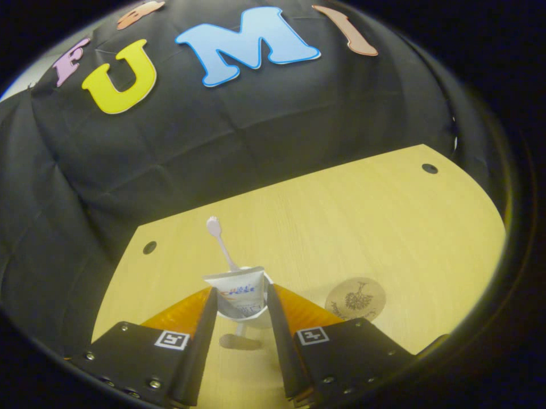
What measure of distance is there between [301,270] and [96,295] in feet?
2.493

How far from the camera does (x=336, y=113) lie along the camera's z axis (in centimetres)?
49.0

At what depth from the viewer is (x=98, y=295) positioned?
1.277ft

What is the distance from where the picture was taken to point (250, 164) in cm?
58.4

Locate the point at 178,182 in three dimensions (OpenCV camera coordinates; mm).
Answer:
(-326, -96, 599)

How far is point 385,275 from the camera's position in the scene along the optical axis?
0.228 m

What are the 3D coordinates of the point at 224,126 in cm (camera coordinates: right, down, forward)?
(-13.0, -26.7, 50.0)

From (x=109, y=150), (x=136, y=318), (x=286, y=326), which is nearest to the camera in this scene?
(x=286, y=326)

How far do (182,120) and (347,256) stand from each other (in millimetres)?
578

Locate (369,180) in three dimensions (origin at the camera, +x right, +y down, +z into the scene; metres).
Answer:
(0.252, -0.075, 0.437)

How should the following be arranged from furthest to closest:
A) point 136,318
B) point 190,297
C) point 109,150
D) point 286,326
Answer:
point 109,150 → point 136,318 → point 190,297 → point 286,326

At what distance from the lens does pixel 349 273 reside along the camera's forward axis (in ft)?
0.832

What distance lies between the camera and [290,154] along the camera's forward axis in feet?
1.875

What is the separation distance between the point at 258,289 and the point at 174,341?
94 mm

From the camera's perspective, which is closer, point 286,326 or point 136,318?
point 286,326

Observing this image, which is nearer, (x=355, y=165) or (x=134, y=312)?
(x=134, y=312)

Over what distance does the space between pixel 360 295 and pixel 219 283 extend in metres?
0.203

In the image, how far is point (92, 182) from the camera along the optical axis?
51.3cm

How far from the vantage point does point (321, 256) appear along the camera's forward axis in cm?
29.8

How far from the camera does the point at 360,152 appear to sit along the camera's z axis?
0.575 m

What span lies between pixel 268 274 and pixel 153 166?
55.8 cm

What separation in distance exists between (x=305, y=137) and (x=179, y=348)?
0.593 metres

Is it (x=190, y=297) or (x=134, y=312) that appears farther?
(x=134, y=312)
